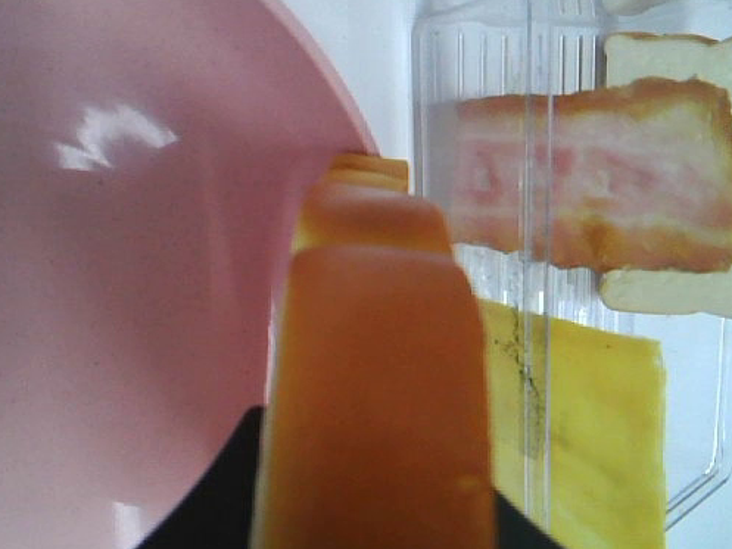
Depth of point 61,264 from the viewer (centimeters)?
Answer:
15 cm.
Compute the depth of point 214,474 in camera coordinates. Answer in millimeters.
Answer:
93 mm.
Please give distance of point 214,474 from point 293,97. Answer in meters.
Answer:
0.10 m.
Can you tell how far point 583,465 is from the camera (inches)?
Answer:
8 in.
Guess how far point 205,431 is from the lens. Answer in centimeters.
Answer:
18 cm.
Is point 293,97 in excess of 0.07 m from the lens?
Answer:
Yes.
